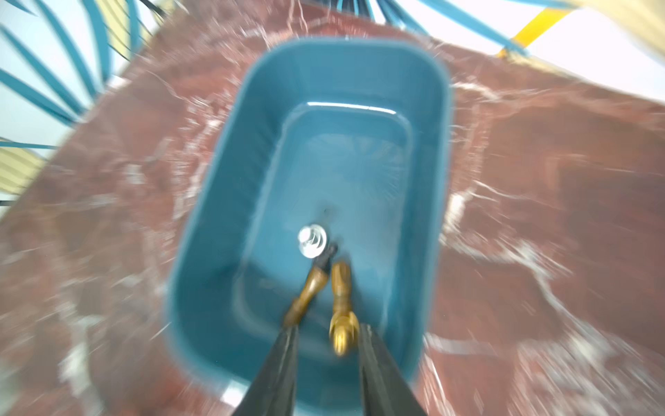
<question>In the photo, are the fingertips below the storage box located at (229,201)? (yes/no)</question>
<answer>yes</answer>
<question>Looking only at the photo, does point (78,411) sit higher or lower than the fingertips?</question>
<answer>lower</answer>
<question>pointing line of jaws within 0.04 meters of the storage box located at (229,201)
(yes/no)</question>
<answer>no</answer>
